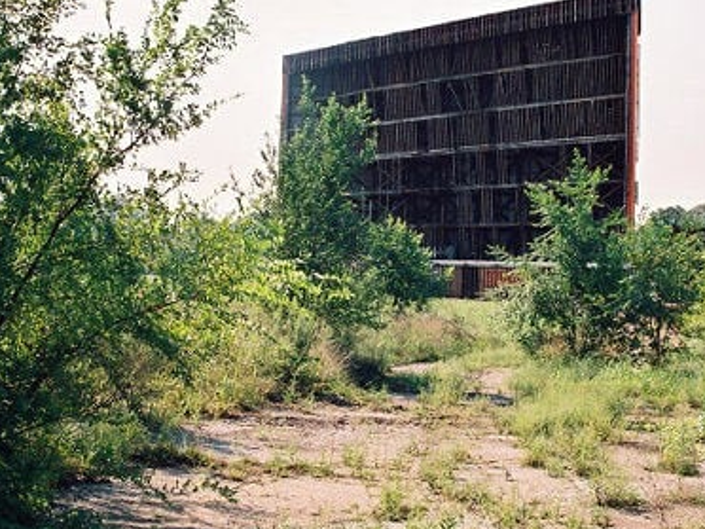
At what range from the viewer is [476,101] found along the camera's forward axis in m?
41.6

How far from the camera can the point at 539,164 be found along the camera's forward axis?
39511 mm

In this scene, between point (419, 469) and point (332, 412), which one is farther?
point (332, 412)

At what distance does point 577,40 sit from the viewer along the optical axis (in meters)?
38.2

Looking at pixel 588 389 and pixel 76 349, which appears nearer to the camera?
pixel 76 349

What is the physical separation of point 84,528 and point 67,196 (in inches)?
77.3

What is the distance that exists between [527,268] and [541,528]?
1178cm

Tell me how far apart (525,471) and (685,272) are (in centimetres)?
944

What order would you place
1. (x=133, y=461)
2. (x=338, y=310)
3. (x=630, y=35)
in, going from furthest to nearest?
(x=630, y=35)
(x=338, y=310)
(x=133, y=461)

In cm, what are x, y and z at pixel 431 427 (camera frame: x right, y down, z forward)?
(96, 198, 1215)

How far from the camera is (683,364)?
646 inches

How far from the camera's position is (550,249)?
18709 millimetres

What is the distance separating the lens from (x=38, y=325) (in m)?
5.80

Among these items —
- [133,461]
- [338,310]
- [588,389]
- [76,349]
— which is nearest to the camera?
[76,349]

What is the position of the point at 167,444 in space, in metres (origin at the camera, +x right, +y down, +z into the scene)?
(-1.78, 1.73, 9.49)

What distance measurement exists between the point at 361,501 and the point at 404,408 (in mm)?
5558

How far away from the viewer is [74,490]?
7926mm

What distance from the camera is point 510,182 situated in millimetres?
40331

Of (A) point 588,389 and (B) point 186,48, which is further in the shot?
(A) point 588,389

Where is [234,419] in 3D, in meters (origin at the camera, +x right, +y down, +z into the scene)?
(-1.48, 1.93, 12.26)

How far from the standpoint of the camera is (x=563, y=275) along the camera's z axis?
18.2 metres

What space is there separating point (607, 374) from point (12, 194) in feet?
39.1

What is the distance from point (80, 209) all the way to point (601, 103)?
33.9 m
